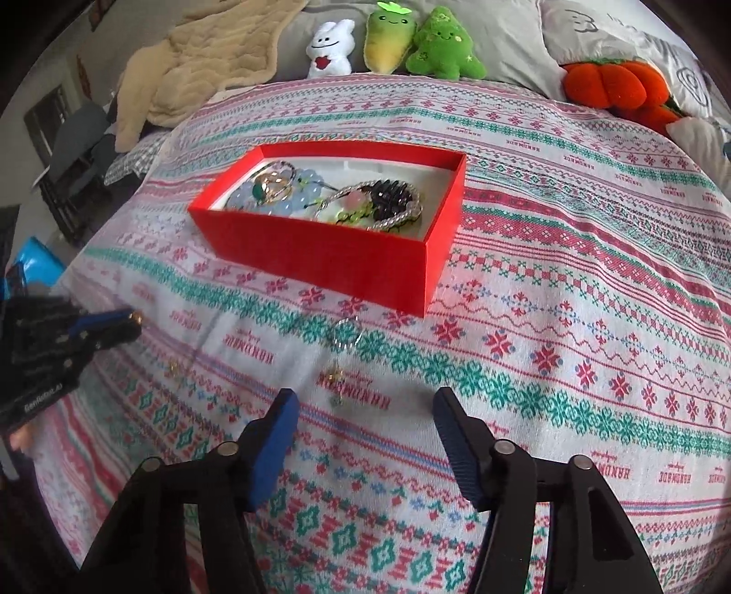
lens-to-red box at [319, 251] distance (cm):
14.3
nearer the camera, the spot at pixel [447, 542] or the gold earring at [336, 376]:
spot at pixel [447, 542]
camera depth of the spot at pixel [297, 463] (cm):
11.8
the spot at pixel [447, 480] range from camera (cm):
10.7
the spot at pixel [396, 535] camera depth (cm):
9.4
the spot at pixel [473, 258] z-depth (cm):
16.9
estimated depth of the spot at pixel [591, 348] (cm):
12.2
